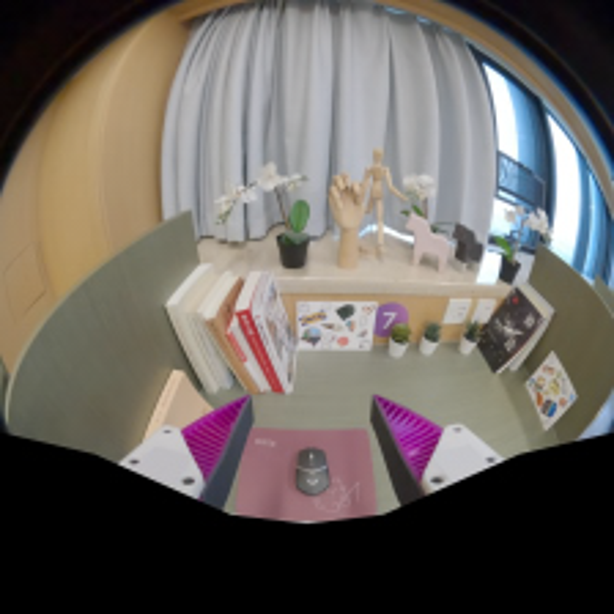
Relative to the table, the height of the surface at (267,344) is 16.5 cm.
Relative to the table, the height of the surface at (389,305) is 13.8 cm.
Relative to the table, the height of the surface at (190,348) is 15.4 cm.
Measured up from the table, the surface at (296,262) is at 23.5 cm.
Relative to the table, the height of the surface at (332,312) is 11.9 cm.
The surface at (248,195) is 41.8 cm above the table.
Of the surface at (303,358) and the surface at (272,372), the surface at (303,358) is lower.
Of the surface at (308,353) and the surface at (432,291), the surface at (432,291) is higher.
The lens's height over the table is 48.6 cm.
